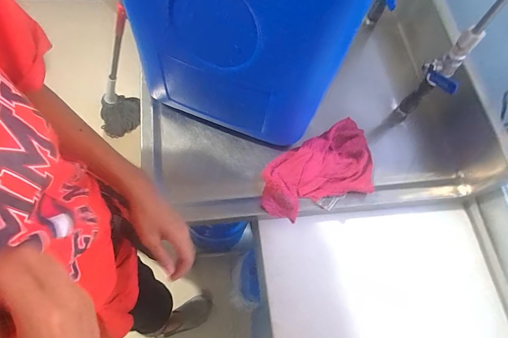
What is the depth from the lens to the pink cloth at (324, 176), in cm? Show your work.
Edge pixels: (260, 198), (371, 155)
True size across the line of sight ≈ 22.0 cm
Size in pixels = sqrt((371 - 260)^2 + (198 - 155)^2) = 119 px
Focal length ≈ 310 px
Distance = focal length * true size / size in pixels = 310 * 22.0 / 119 = 57.3 cm
